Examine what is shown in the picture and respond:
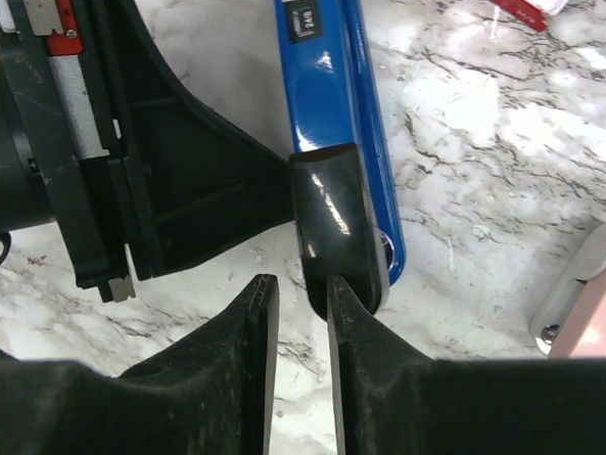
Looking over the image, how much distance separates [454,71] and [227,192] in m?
0.109

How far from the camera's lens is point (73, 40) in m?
0.117

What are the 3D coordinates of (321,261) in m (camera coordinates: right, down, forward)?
(0.007, 0.012, 0.155)

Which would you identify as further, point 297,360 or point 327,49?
point 297,360

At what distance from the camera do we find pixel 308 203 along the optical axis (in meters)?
0.153

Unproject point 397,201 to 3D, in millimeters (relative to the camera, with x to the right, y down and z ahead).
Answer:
(41, -11, 191)

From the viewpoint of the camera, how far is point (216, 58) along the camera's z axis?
212 mm

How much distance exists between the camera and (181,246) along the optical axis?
0.165 meters

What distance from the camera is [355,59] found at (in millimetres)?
180

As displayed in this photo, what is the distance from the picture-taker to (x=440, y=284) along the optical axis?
21.0cm

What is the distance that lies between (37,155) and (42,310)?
19.3 cm

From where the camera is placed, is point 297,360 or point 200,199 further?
point 297,360

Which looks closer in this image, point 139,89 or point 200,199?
point 139,89

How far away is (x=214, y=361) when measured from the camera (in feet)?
0.257

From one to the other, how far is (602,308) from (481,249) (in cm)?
5.4

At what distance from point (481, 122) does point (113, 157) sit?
0.482 feet

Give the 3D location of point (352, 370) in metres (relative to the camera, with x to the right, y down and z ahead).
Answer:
(0.008, 0.024, 0.073)

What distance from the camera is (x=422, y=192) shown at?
0.203 metres

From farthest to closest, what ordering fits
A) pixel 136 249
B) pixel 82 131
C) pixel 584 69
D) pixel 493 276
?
pixel 493 276, pixel 584 69, pixel 136 249, pixel 82 131

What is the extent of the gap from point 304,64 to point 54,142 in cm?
8.4

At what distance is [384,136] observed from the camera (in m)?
0.189

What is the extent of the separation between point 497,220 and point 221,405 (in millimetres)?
162

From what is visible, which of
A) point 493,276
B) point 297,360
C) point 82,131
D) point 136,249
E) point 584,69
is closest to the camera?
point 82,131
